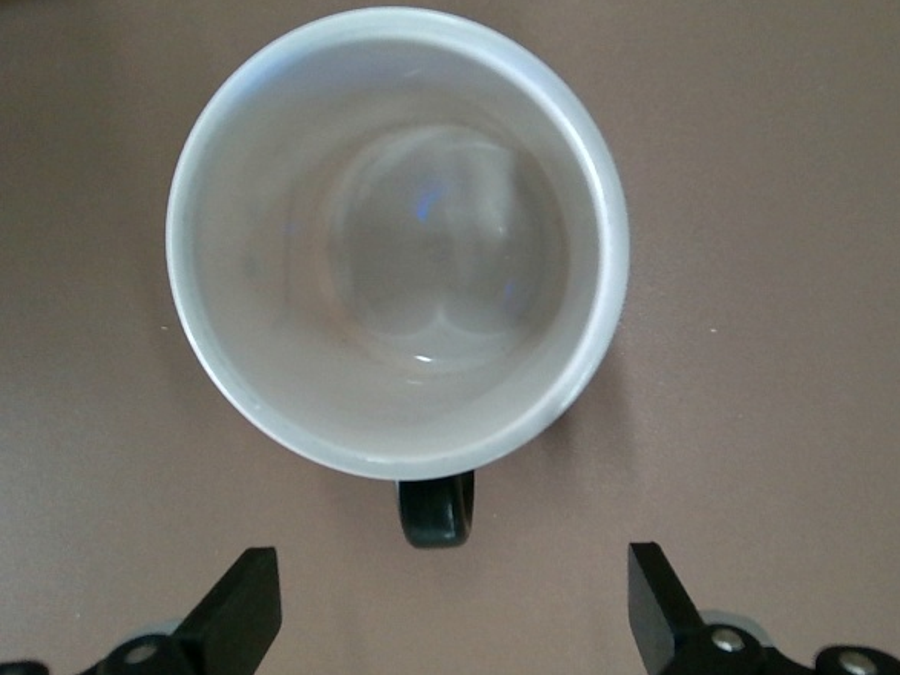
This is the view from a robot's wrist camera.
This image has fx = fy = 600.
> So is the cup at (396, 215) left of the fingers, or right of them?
Pretty sure it's left.
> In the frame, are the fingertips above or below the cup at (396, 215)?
The fingertips appear below the cup at (396, 215) in the frame.
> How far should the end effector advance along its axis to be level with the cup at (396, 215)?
It's 52 mm.
